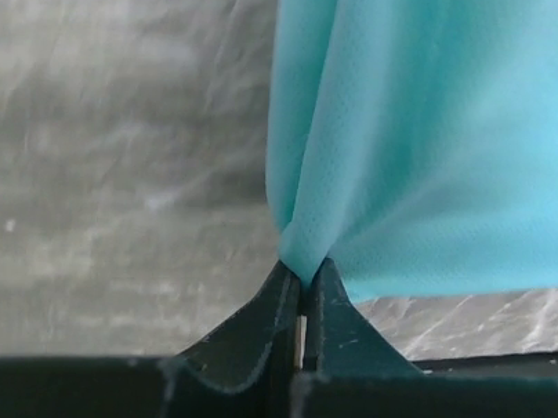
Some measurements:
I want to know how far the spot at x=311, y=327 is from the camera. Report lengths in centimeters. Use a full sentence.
Along the camera's viewing axis, the spot at x=311, y=327 is 9.6 centimeters out.

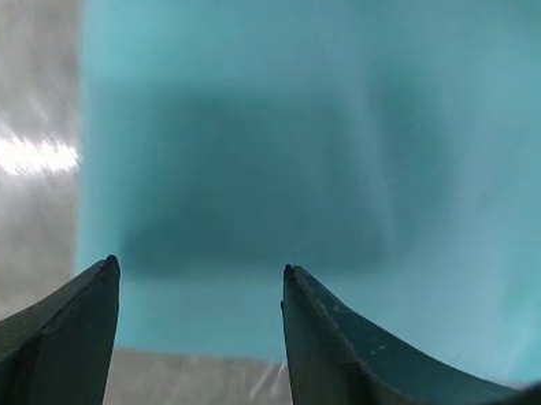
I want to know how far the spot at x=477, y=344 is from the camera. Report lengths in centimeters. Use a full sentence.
Along the camera's viewing axis, the spot at x=477, y=344 is 22.9 centimeters out.

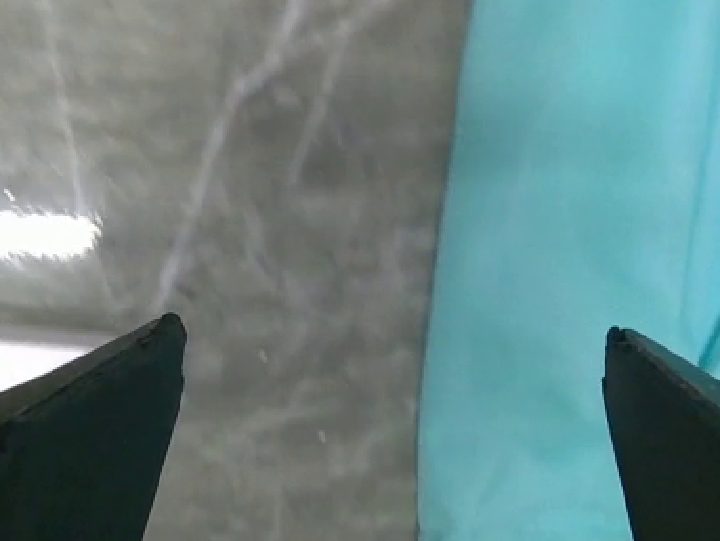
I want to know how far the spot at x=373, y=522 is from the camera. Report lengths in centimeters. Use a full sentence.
Along the camera's viewing axis, the spot at x=373, y=522 is 33.2 centimeters out.

